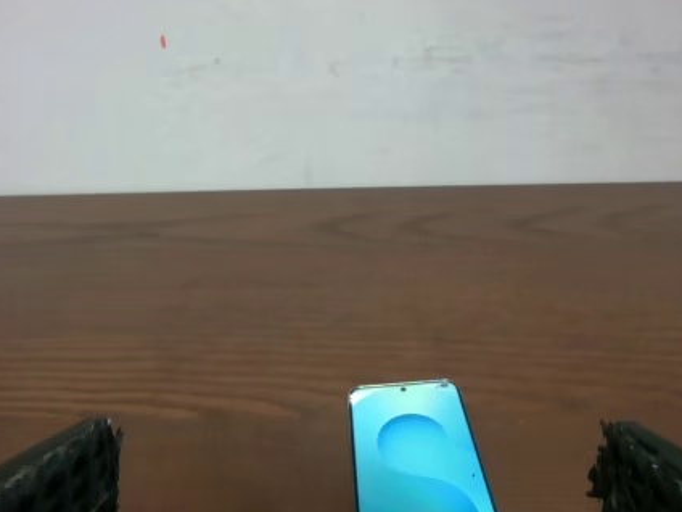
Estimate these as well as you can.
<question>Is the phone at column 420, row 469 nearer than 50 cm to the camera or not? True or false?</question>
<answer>true</answer>
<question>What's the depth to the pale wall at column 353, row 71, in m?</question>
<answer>Looks like 0.555 m.</answer>
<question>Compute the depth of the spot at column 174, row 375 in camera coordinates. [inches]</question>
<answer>Looks like 13.9 in.</answer>
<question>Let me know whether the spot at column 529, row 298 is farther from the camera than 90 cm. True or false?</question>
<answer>false</answer>
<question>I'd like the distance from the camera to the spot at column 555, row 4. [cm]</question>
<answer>Roughly 52.4 cm from the viewpoint.</answer>
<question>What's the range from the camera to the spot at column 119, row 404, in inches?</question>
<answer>That's 13.0 in.</answer>
